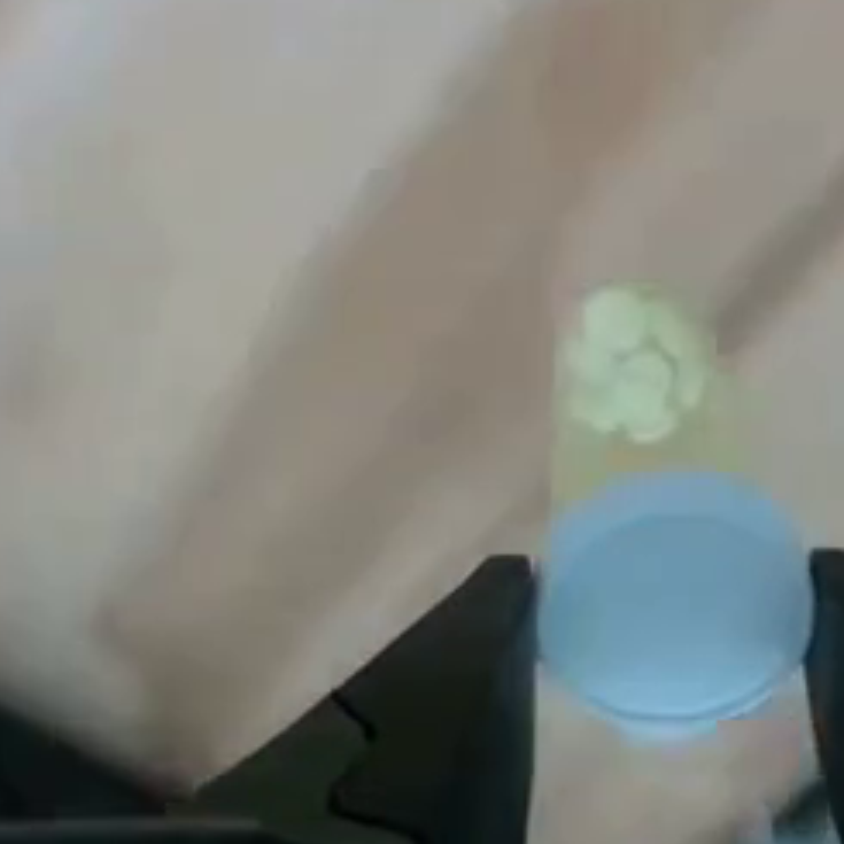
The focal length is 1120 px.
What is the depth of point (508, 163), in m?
0.285
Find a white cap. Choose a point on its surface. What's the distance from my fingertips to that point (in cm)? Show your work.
Where the fingertips would meet: pixel (665, 609), depth ≈ 11.0 cm
White cap: pixel (676, 570), depth ≈ 10.0 cm
Forward = object depth − fingertip depth = 10.0 − 11.0 = -1.0 cm
Right of the fingertips ≈ 0.0 cm
Down from the fingertips ≈ -0.5 cm
Total distance = √(forward² + right² + down²) = √((-1.0)² + 0.0² + (-0.5)²) = 1.1 cm
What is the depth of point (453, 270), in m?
0.295
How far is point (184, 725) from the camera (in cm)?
34.7
